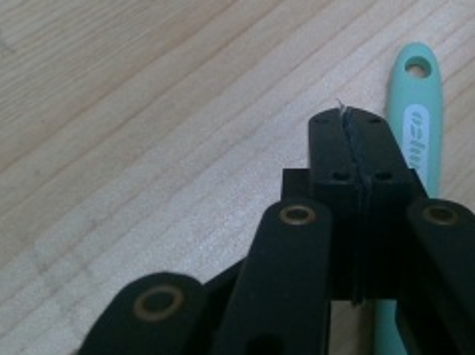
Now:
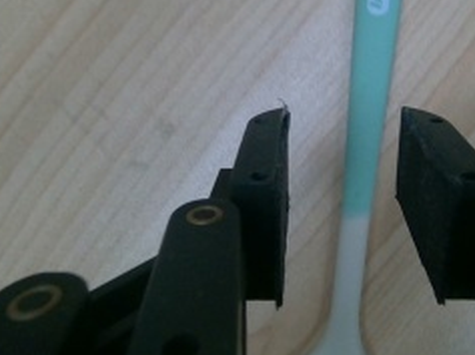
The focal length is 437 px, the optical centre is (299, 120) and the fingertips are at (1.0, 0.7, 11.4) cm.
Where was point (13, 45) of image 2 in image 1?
out of view
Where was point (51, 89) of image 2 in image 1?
[22, 218]
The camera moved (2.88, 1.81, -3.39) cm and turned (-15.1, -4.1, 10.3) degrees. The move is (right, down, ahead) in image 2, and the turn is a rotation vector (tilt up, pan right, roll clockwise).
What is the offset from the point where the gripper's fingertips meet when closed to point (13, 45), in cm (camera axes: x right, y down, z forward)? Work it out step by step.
In image 1: out of view, so can't triangulate
Estimated depth ≈ 16.2 cm
Right of the camera = (x − centre x) × depth ÷ focal length = (13 − 299) × 16.2 ÷ 437 = -10.6 cm
Down from the camera = (y − centre y) × depth ÷ focal length = (45 − 120) × 16.2 ÷ 437 = -2.8 cm
From the fingertips = (right, down, depth) − fingertips = (-10.6, -2.8, 16.2) − (1.0, 0.7, 11.4) = (-11.6, -3.5, 4.8) cm
Would the fingertips close on that exact spot? no
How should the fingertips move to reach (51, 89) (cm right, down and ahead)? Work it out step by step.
In image 1: (22, 218)
Lens distortion: small
With the camera's turn undone = (22, 218) rotated by (15.1, 4.1, -10.3) degrees = (83, 142)
Shift in y = 142 − 89 = 53 px
Pixels from centre = 142 − 120 = 22 px
Depth = (focal length × move down − pixels from centre × move ahead) ÷ shift = (437 × 1.81 − 22 × (-3.39)) ÷ 53 = (790.97 − (-74.58)) ÷ 53 = 865.55 ÷ 53 = 16.3 cm
Right of the camera = (x − centre x) × depth ÷ focal length = (51 − 299) × 16.3 ÷ 437 = -9.3 cm
Down from the camera = (y − centre y) × depth ÷ focal length = (89 − 120) × 16.3 ÷ 437 = -1.2 cm
From the fingertips = (right, down, depth) − fingertips = (-9.3, -1.2, 16.3) − (1.0, 0.7, 11.4) = (-10.3, -1.9, 4.9) cm
Would the fingertips close on that exact spot? no
